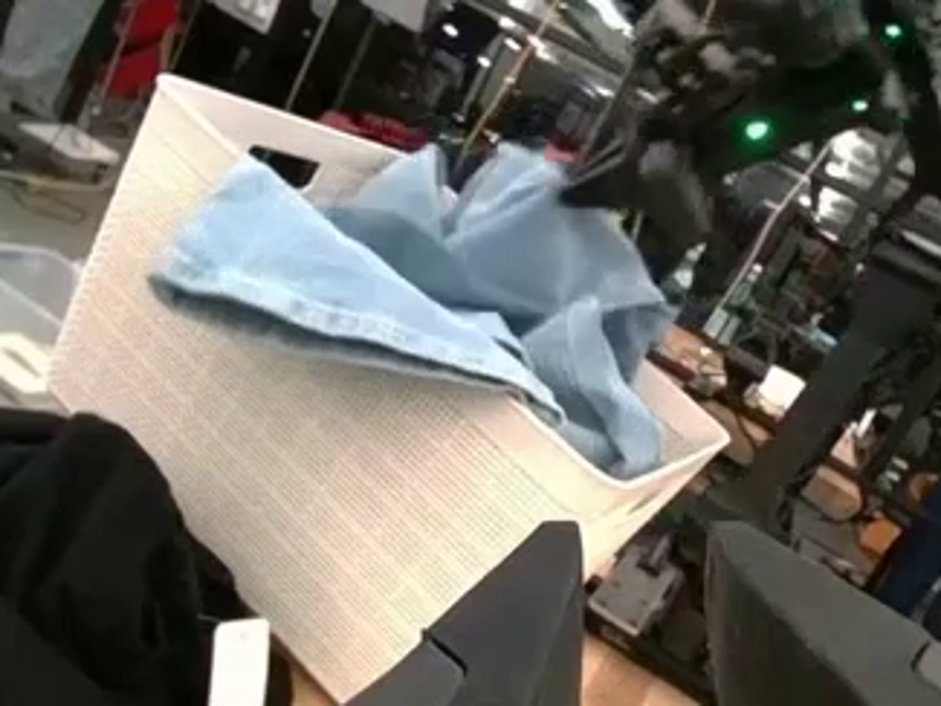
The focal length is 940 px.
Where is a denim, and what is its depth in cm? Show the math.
Pixel: (482, 287)
Edge pixels: (228, 180), (649, 344)
Apparent size = √((649 - 228)² + (344 - 180)²) = 452 px
True size ≈ 26.5 cm
Distance from the camera = focal length × true size / apparent size = 940 × 26.5 / 452 = 55.1 cm
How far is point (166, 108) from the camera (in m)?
0.55
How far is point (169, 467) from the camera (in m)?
0.59
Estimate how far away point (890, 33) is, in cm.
52.4
